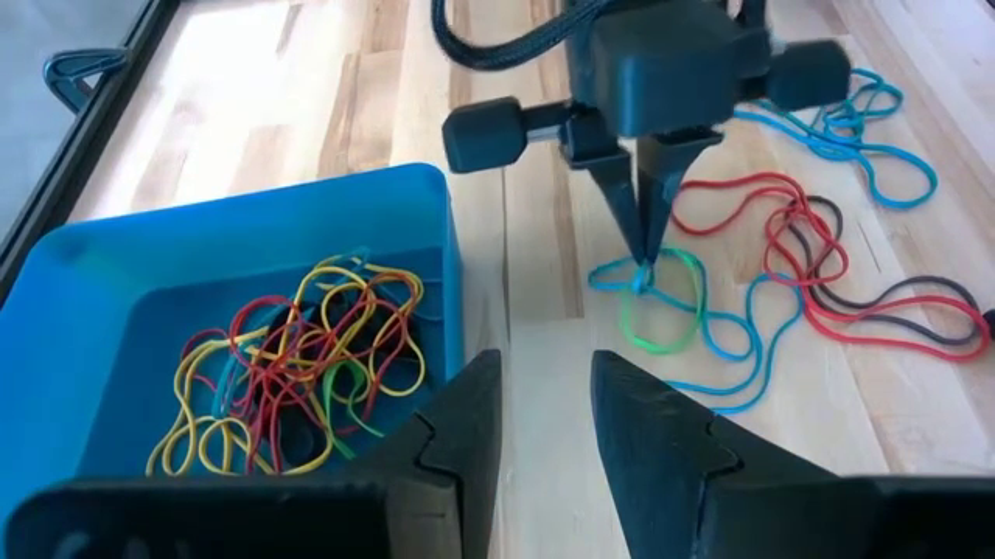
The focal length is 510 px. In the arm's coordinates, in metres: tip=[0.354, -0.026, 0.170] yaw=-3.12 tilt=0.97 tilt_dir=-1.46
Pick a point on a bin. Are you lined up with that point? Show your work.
Bin: at (188, 233)
Where the gripper would land if it went straight down: (569, 517)
Gap right in the image ≈ -0.223 m
Gap up in the image ≈ 0.159 m
Image right, in the arm's axes = (cos(yaw), sin(yaw)) = (cos(-3.12), sin(-3.12)) = (-1.000, -0.022)
Image up, in the arm's axes = (-sin(yaw), cos(yaw)) = (0.022, -1.000)
Move = gap right × image right + gap up × image up = -0.223 × (-1.000, -0.022) + 0.159 × (0.022, -1.000) = (0.226, -0.154) m
Target = tip + move = (0.354, -0.026) + (0.226, -0.154) = (0.580, -0.180) m
Length of the move = √(0.226² + (-0.154)²) = 0.273 m
Lined up (within 0.02 m)? 0.273 ≥ 0.02, so no
